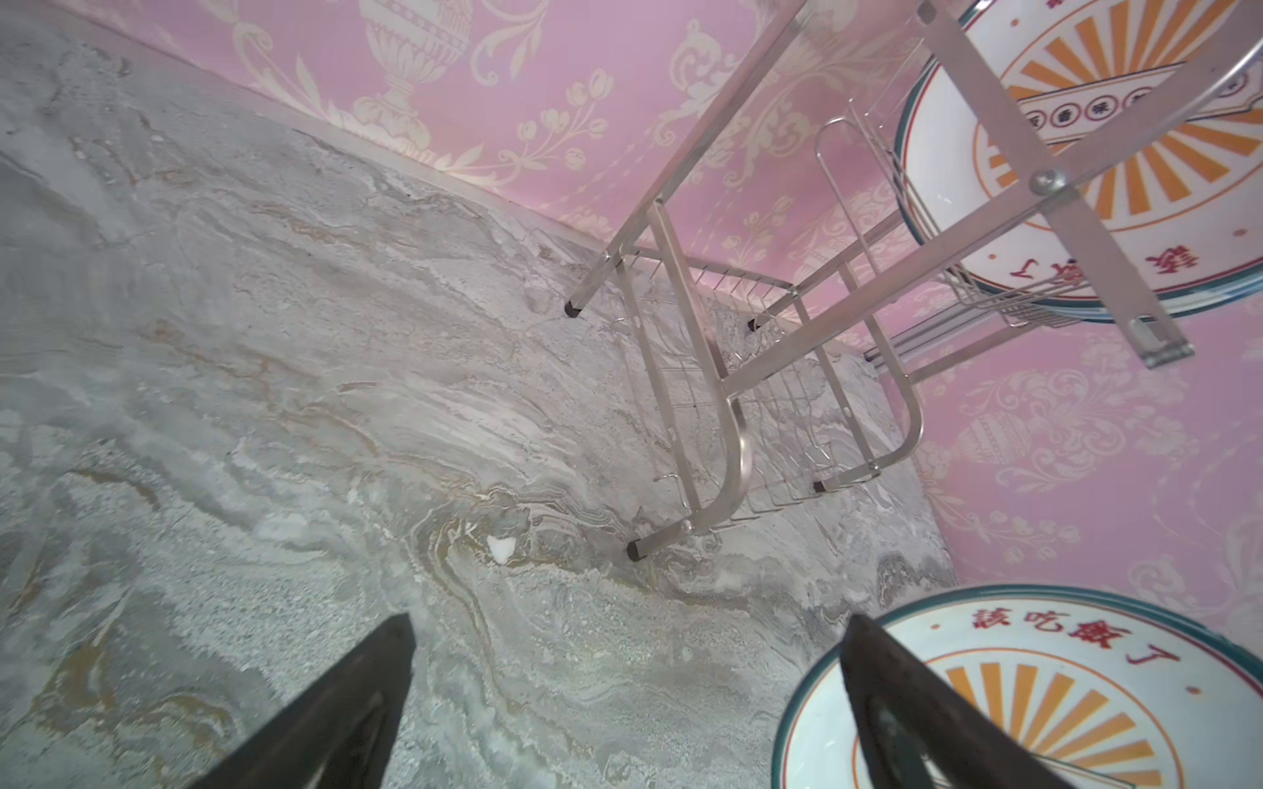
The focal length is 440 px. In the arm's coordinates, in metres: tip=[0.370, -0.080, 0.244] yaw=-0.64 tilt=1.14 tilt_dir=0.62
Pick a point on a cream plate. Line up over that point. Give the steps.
Cream plate: at (1120, 692)
Going straight down, the gripper lands at: (396, 678)
Error right in the picture ≈ 0.227 m
Error up in the picture ≈ -0.009 m
Picture right, in the arm's axes = (cos(yaw), sin(yaw)) = (cos(-0.64), sin(-0.64)) = (0.802, -0.597)
Picture up, in the arm's axes = (-sin(yaw), cos(yaw)) = (0.597, 0.802)
Move = error right · picture right + error up · picture up = 0.227 · (0.802, -0.597) + (-0.009) · (0.597, 0.802) = (0.177, -0.143) m
Target = tip + move = (0.370, -0.080) + (0.177, -0.143) = (0.547, -0.223) m
Length of the move = √(0.177² + (-0.143)²) = 0.228 m
Already lined up (within 0.02 m)? 0.228 ≥ 0.02, so no
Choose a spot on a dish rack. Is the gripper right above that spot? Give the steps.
Dish rack: at (717, 384)
Going straight down, the gripper lands at: (396, 678)
Error right in the picture ≈ 0.130 m
Error up in the picture ≈ 0.153 m
Picture right, in the arm's axes = (cos(yaw), sin(yaw)) = (cos(-0.64), sin(-0.64)) = (0.802, -0.597)
Picture up, in the arm's axes = (-sin(yaw), cos(yaw)) = (0.597, 0.802)
Move = error right · picture right + error up · picture up = 0.130 · (0.802, -0.597) + 0.153 · (0.597, 0.802) = (0.196, 0.045) m
Target = tip + move = (0.370, -0.080) + (0.196, 0.045) = (0.566, -0.035) m
Length of the move = √(0.196² + 0.045²) = 0.201 m
Lined up (within 0.02 m)? 0.201 ≥ 0.02, so no
